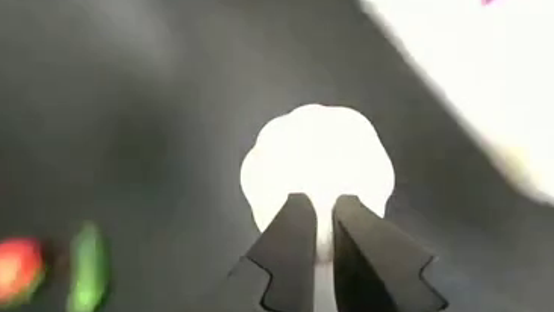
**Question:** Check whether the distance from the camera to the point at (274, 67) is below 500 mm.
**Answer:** yes

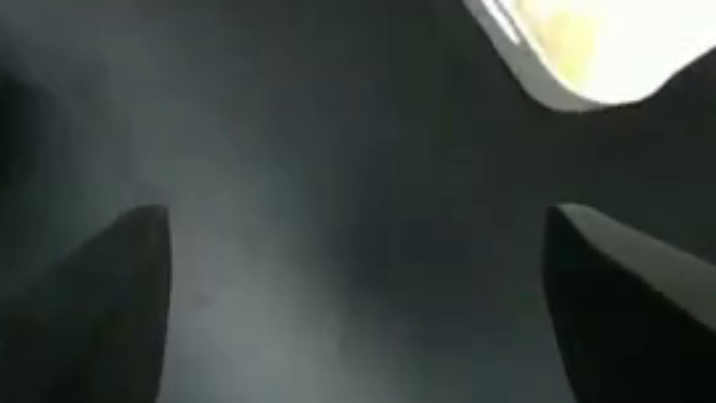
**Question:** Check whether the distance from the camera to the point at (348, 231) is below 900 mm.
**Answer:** yes

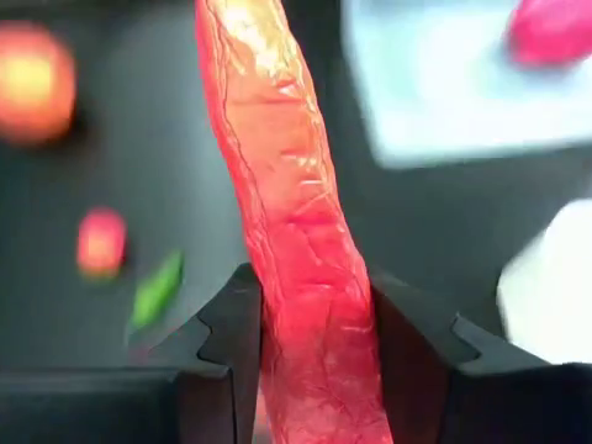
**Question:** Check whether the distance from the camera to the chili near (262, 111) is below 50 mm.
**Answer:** no

